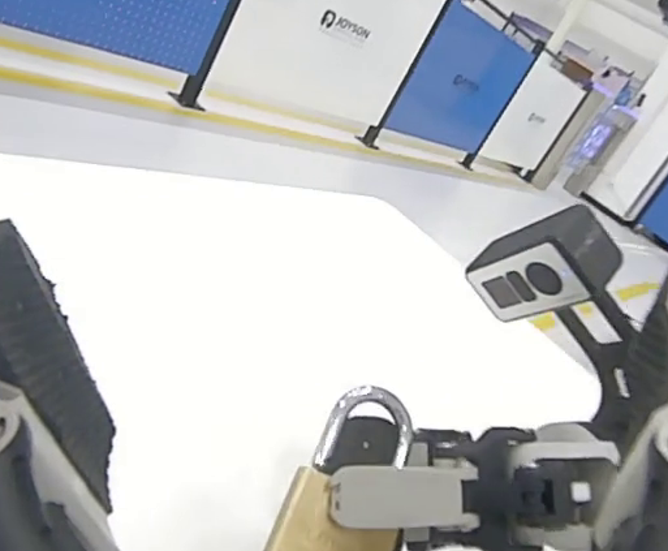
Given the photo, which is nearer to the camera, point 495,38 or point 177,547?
point 177,547

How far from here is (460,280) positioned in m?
0.81

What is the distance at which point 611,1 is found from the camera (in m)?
6.56

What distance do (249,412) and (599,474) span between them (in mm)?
229

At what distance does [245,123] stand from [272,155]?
11.08 inches

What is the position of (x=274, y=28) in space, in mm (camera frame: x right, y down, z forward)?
(-285, -1168, 2906)

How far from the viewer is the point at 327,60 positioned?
3.27 meters

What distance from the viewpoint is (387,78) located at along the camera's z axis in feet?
12.12

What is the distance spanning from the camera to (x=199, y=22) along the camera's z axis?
2.61 meters

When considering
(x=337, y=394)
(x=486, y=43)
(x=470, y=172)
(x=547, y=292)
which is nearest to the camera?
(x=547, y=292)

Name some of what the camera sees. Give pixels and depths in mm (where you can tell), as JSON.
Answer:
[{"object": "brass padlock", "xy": [331, 539], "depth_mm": 228}, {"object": "shackle", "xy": [366, 420]}]

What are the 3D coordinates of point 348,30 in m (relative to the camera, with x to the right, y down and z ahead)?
(0.073, -1.293, 3.230)

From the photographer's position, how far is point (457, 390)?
568 mm

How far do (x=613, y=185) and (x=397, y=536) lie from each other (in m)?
6.36

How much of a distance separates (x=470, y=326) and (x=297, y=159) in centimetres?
235.4

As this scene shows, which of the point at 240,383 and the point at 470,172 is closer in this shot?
the point at 240,383

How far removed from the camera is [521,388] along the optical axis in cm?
63.3

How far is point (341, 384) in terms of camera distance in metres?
0.48
